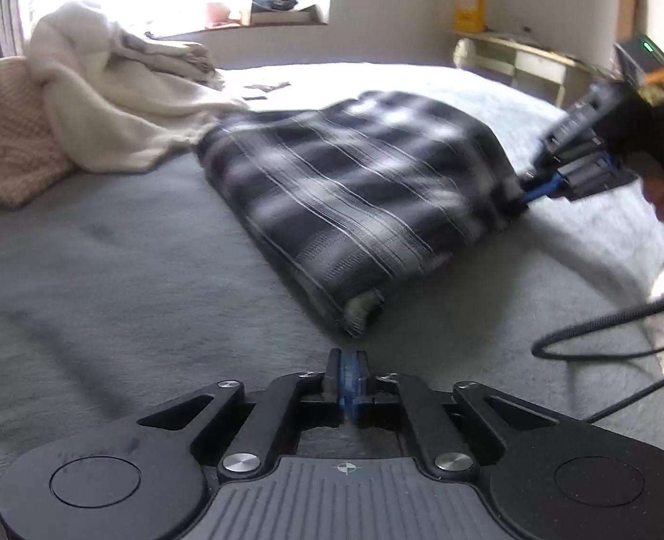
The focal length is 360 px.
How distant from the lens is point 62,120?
0.323 m

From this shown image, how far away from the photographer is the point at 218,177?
289 millimetres

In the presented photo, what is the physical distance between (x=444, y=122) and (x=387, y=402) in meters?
0.254

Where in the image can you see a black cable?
(634,319)

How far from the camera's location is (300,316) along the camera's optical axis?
0.191 m

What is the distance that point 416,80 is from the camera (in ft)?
2.520

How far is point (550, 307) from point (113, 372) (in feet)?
0.853

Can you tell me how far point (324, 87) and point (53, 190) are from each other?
0.529m

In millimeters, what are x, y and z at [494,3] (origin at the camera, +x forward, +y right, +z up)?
(1511, 935, 1583)

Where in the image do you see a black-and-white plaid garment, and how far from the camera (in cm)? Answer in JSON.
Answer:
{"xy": [346, 189], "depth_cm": 22.4}

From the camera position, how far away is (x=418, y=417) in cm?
7.5

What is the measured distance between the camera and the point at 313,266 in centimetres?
18.4

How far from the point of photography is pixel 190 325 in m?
0.184

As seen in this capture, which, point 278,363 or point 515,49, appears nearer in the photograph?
point 278,363

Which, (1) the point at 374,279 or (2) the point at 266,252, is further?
(2) the point at 266,252

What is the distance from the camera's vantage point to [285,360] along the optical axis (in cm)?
17.0

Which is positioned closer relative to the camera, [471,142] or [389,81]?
[471,142]

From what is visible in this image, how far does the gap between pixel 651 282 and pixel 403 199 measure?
9.68 inches

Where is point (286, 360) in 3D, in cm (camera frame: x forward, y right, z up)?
(17.0, -2.3, -4.4)

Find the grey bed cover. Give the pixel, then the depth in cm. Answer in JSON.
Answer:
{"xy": [106, 271], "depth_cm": 21.5}
